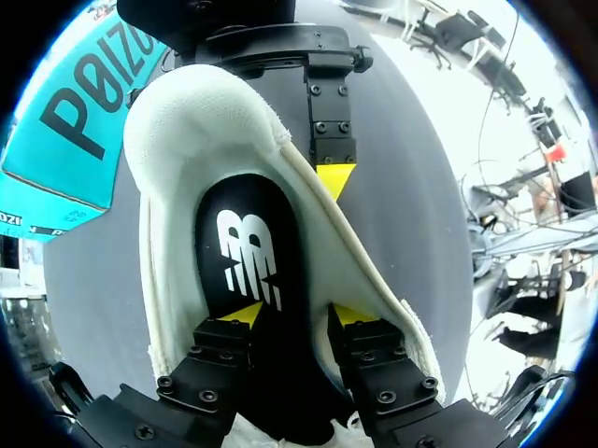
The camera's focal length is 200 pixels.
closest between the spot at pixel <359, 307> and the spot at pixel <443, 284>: The spot at pixel <359, 307>
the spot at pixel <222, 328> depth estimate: 7.5 cm
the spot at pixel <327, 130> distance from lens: 8.7 cm
